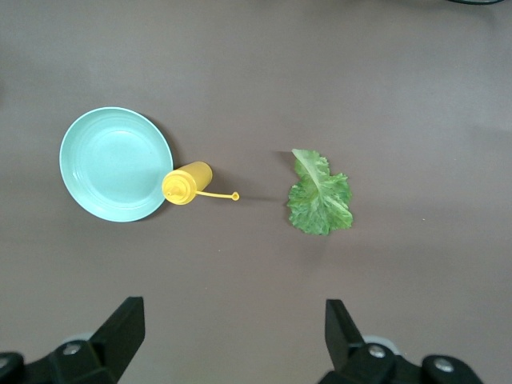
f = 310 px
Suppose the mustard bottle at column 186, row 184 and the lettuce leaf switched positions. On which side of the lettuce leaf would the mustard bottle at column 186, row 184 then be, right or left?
Right.
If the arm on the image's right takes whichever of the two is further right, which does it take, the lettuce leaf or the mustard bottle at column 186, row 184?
The lettuce leaf.
